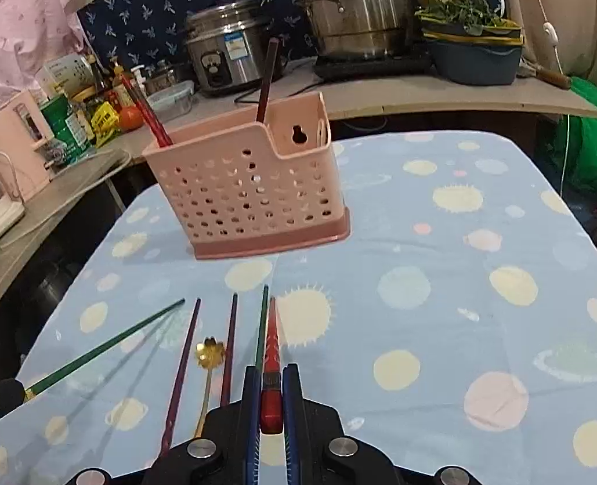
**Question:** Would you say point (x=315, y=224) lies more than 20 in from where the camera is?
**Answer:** no

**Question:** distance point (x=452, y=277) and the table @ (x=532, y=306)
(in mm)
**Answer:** 78 mm

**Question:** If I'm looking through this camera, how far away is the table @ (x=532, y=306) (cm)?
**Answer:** 25.3 cm

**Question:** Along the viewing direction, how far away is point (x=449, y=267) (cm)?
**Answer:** 30.9 cm

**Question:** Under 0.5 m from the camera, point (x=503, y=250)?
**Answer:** yes

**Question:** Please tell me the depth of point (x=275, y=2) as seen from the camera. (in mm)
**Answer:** 978 mm

